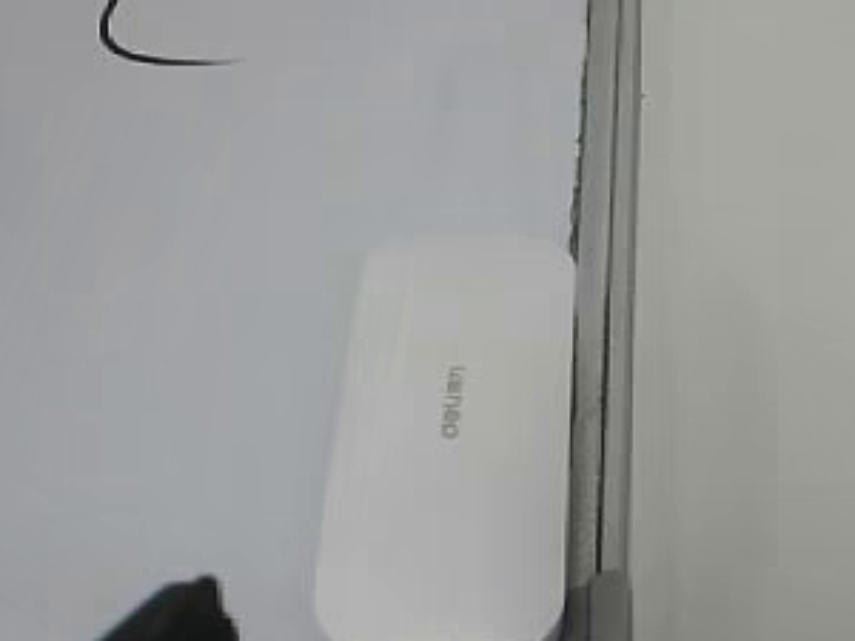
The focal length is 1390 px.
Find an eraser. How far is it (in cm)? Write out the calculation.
Position in the image: (448, 457)
Endpoints: (332, 451), (568, 458)
Apparent span = sqrt((568 - 332)^2 + (458 - 451)^2) = 236 px
Actual span ≈ 6.1 cm
Depth = focal length * actual span / apparent span = 1390 * 6.1 / 236 = 35.9 cm
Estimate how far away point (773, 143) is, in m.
0.461
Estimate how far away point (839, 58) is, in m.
0.485
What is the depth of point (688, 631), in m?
0.354
